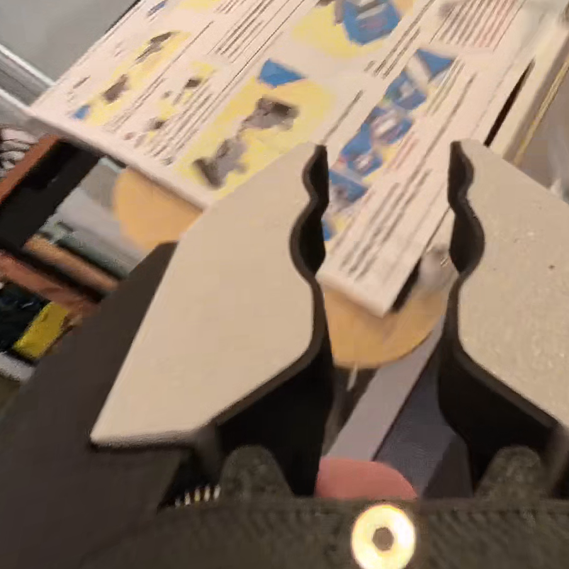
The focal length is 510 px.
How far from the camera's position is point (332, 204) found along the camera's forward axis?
1.028 feet

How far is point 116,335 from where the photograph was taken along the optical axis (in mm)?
84

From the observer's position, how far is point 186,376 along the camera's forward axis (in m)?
0.08

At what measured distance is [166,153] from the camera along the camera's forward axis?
0.36 meters

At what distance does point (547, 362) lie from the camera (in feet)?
0.22

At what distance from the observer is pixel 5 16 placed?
3820mm

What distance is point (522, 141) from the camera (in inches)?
11.16
